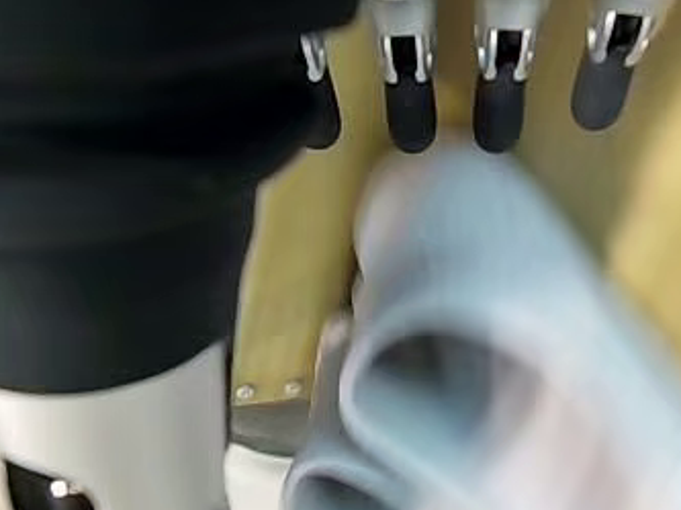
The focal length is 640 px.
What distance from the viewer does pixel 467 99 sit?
6.90 inches

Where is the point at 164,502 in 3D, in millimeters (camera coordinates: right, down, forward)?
(-17, 24, 61)

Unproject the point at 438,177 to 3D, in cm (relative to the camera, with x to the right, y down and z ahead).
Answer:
(2.7, -2.1, 17.1)

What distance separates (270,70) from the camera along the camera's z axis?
53 millimetres

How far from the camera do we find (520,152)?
181 millimetres

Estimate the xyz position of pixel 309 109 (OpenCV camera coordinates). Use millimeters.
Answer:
(-3, -13, 59)

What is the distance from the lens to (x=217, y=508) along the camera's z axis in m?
0.067

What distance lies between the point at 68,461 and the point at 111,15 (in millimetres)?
37

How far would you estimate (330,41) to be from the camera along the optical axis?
6.72 inches

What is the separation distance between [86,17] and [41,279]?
0.019 meters

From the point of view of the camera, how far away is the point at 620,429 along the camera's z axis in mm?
133

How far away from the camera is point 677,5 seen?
153 millimetres

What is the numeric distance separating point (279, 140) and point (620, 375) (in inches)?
4.97

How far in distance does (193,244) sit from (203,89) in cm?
1.2

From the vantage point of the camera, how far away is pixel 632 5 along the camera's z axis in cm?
11.4

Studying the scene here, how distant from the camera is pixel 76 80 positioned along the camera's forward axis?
0.045 meters
